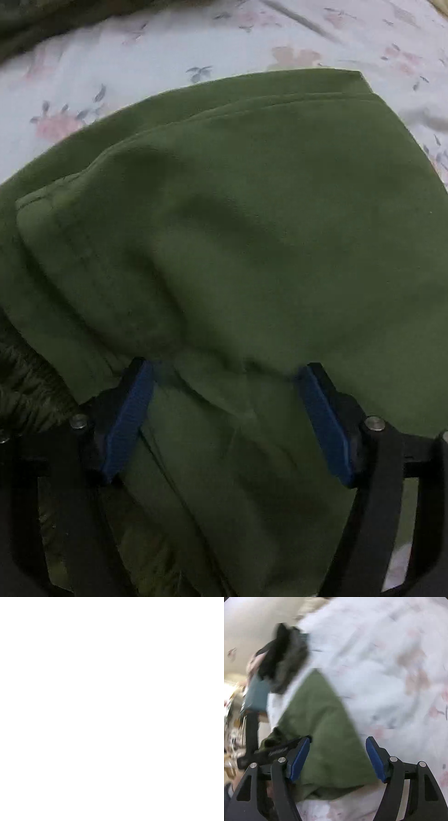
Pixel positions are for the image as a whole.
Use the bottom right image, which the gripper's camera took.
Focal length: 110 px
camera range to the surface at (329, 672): 23.1 cm
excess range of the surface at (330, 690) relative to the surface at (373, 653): 4.8 cm
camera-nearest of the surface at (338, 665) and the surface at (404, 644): the surface at (404, 644)
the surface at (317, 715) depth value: 19.4 cm
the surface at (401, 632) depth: 11.5 cm
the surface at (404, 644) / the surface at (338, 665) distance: 14.0 cm
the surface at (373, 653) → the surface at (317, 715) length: 14.9 cm
